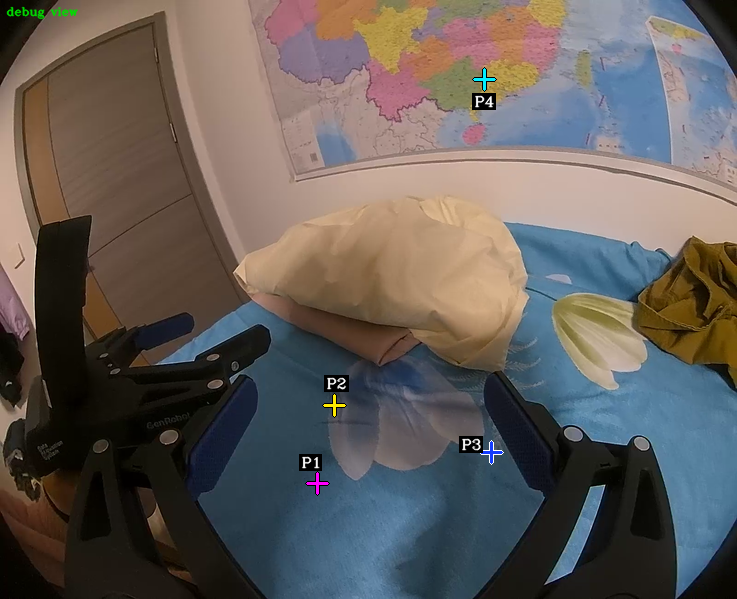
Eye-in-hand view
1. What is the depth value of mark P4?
8.6 inches.
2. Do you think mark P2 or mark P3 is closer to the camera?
Mark P3.
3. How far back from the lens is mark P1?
6.5 inches.
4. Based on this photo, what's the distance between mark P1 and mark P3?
4.7 inches.
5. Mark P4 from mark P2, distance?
14.2 inches.
